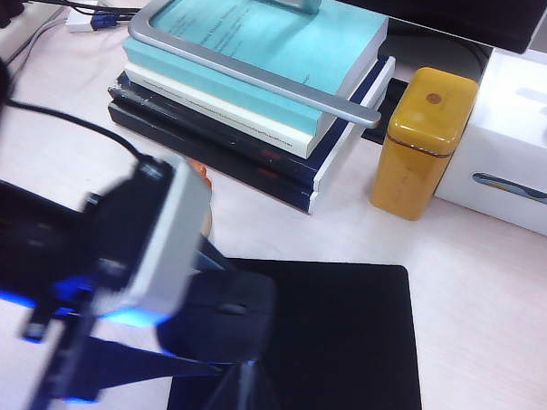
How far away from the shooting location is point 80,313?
0.217 meters

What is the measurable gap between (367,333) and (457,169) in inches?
7.34

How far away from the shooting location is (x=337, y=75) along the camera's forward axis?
1.434ft

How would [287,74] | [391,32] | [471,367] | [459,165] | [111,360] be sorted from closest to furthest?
[111,360] < [471,367] < [459,165] < [287,74] < [391,32]

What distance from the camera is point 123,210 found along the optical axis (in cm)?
18.2

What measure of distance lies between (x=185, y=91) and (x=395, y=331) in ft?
1.127

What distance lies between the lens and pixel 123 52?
2.059 feet

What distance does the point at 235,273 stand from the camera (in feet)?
0.882

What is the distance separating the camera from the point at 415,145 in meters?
0.359

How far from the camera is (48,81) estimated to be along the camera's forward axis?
602mm

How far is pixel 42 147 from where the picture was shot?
0.537 metres

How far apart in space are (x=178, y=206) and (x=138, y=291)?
3.6 cm

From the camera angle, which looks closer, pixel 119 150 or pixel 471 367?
pixel 471 367

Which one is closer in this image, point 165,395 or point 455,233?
point 165,395

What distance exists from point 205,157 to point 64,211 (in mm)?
287

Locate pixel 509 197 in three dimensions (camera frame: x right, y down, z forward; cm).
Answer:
(23.9, -0.7, 41.3)

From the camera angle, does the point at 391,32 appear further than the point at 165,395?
Yes

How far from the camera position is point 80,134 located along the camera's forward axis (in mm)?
546

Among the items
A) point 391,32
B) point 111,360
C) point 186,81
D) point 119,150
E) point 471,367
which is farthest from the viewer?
point 391,32

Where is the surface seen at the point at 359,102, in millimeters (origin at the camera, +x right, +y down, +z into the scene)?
(101, -121, 484)

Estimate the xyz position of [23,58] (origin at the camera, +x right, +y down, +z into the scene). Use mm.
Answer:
(-376, -220, 631)

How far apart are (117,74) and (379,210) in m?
0.419

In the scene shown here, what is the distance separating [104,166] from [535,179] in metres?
0.472
